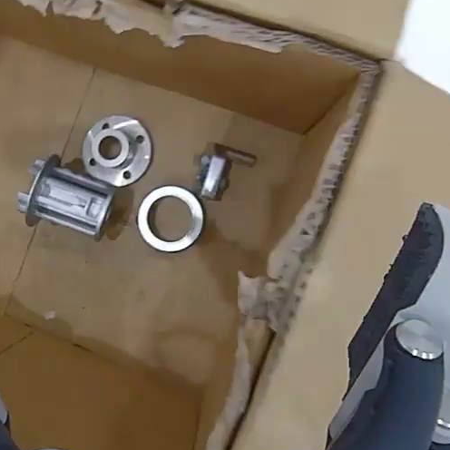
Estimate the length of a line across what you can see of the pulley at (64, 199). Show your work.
Real size ≈ 5.9 cm
Edges: (30, 186), (108, 217)
Apparent size = √((108 - 30)² + (217 - 186)²) = 84 px
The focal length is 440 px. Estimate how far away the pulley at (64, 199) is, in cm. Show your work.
Distance from the camera = focal length · real size / apparent size = 440 · 5.9 / 84 = 30.9 cm
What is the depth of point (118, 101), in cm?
34.6
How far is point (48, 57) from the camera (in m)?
0.351
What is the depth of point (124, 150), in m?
0.328
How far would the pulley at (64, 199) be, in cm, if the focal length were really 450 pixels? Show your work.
Distance from the camera = focal length · real size / apparent size = 450 · 5.9 / 84 = 31.6 cm
